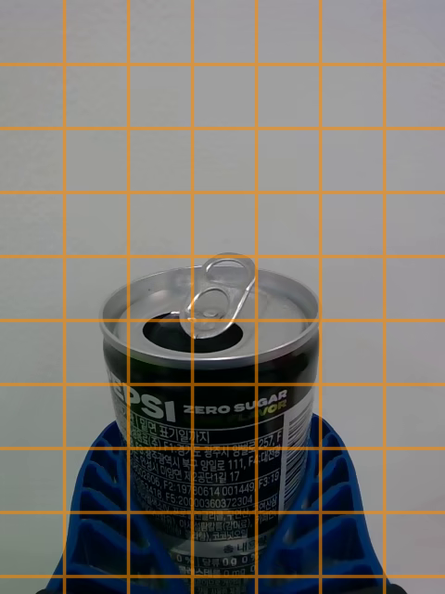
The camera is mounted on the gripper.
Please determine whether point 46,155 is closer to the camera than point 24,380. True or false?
true
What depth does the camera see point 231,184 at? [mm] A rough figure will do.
164
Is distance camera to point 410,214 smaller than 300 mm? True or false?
true
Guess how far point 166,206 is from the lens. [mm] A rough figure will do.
163
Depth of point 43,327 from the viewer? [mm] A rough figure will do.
172
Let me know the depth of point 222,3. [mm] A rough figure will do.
141
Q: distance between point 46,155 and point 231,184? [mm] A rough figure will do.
78
